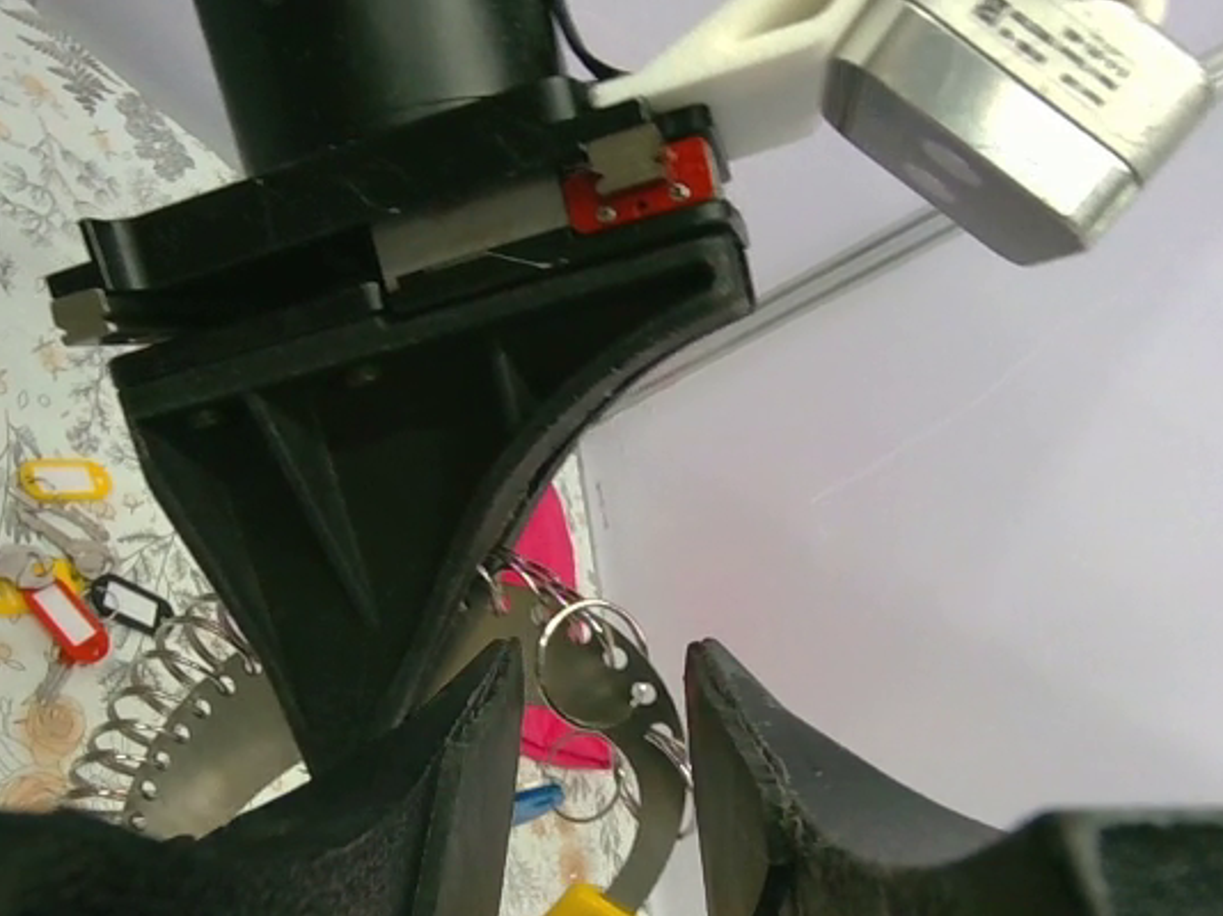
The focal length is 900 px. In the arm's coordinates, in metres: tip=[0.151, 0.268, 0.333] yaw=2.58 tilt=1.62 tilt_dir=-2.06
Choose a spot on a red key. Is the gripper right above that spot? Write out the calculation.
Red key: at (60, 610)
Spot straight below the gripper: left of the picture
Offset right in the picture ~ 0.017 m
Offset up in the picture ~ 0.179 m
Picture right, in the arm's axes = (cos(yaw), sin(yaw)) = (cos(2.58), sin(2.58)) = (-0.846, 0.533)
Picture up, in the arm's axes = (-sin(yaw), cos(yaw)) = (-0.533, -0.846)
Move = offset right * picture right + offset up * picture up = 0.017 * (-0.846, 0.533) + 0.179 * (-0.533, -0.846) = (-0.110, -0.142) m
Target = tip + move = (0.151, 0.268) + (-0.110, -0.142) = (0.041, 0.126) m
Length of the move = sqrt((-0.110)**2 + (-0.142)**2) = 0.180 m
Lined up (within 0.02 m)? 0.180 >= 0.02, so no
